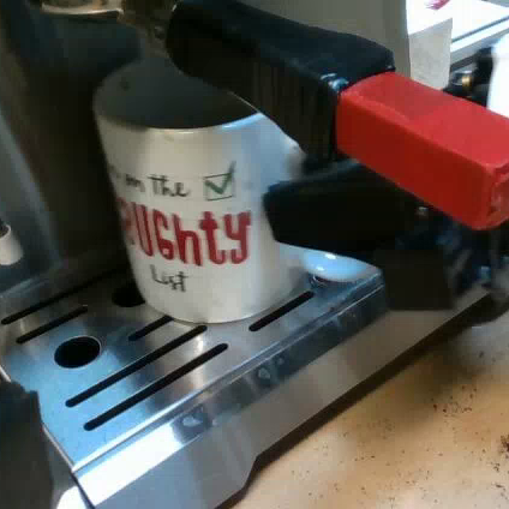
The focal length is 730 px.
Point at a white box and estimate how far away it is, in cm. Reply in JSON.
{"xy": [429, 34], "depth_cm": 50.1}
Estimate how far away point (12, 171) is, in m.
0.306
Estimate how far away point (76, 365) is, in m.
0.299
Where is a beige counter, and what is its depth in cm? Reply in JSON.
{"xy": [441, 442], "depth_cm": 32.5}
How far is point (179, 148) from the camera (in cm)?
26.2
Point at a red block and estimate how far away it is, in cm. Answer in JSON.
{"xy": [441, 148], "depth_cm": 15.0}
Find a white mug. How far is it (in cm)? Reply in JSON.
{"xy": [191, 220], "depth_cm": 28.0}
